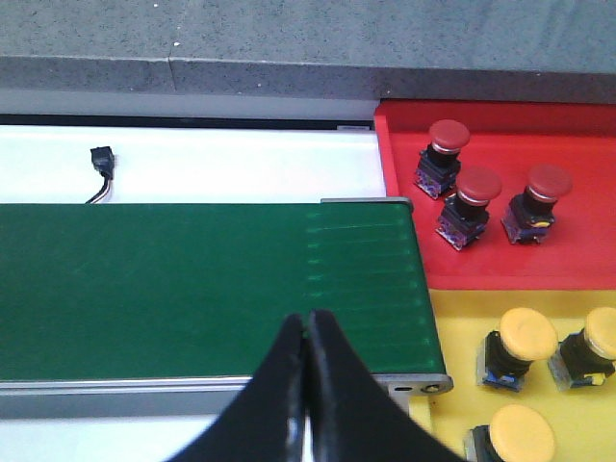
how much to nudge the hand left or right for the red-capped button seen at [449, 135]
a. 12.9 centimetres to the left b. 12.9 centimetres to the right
b. 12.9 centimetres to the right
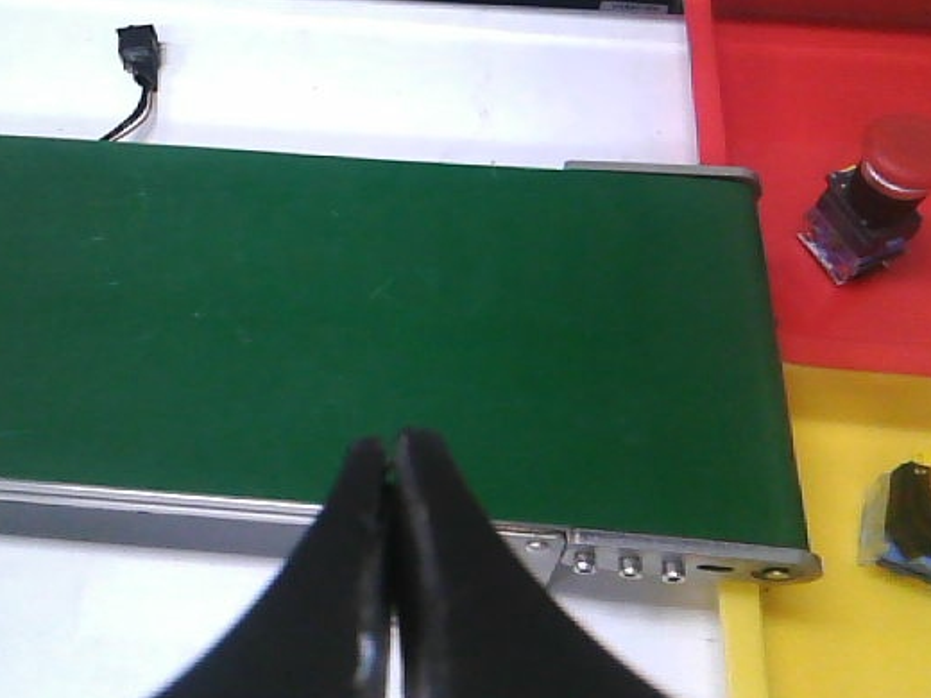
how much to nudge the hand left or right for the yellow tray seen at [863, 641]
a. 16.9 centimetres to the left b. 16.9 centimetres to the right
b. 16.9 centimetres to the right
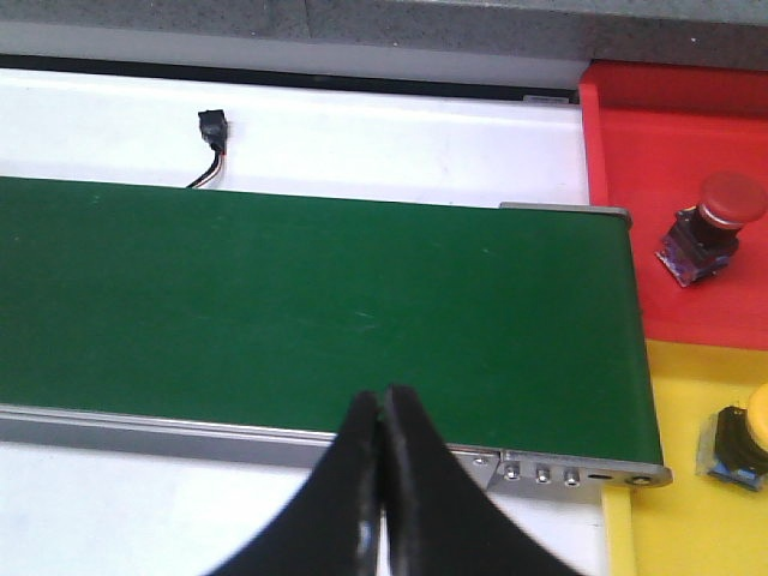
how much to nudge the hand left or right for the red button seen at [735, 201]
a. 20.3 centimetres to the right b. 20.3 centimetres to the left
a. 20.3 centimetres to the right
